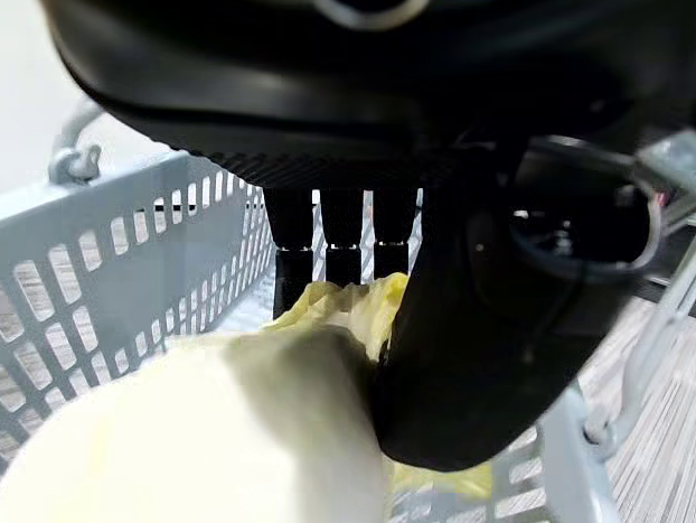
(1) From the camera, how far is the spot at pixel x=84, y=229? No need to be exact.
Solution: 7 inches.
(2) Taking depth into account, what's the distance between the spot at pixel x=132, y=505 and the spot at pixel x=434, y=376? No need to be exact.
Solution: 2 inches.
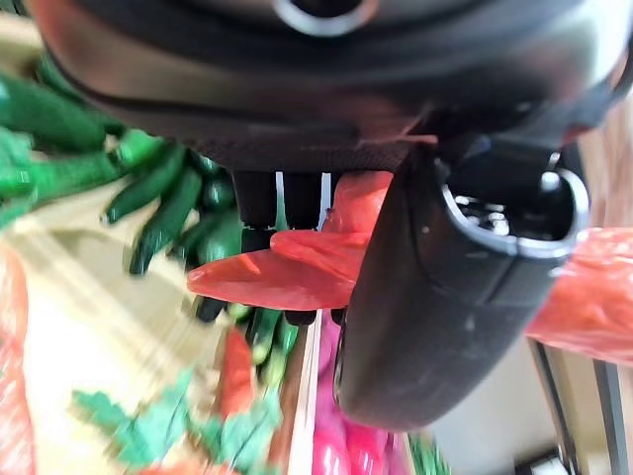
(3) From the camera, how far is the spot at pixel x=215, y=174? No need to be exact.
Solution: 14 inches.
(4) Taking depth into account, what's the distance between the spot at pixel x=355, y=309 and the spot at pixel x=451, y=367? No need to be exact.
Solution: 1 inch.
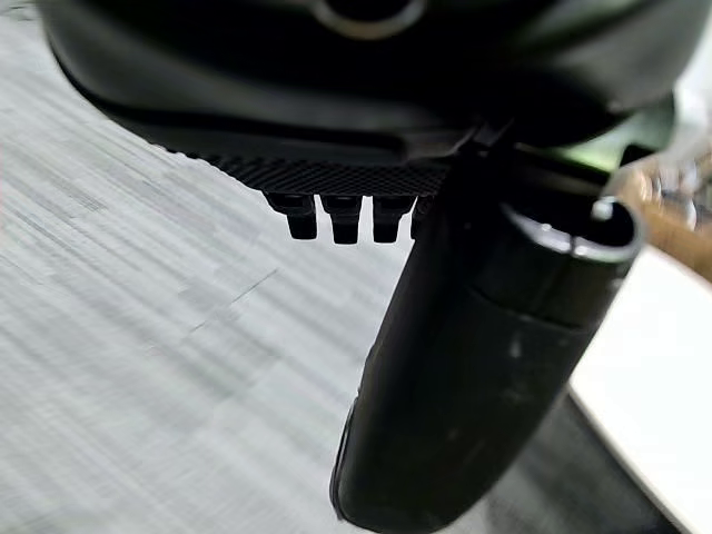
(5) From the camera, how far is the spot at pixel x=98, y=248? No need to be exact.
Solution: 31 inches.
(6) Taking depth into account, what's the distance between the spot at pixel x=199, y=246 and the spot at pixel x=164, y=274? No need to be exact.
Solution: 5 inches.
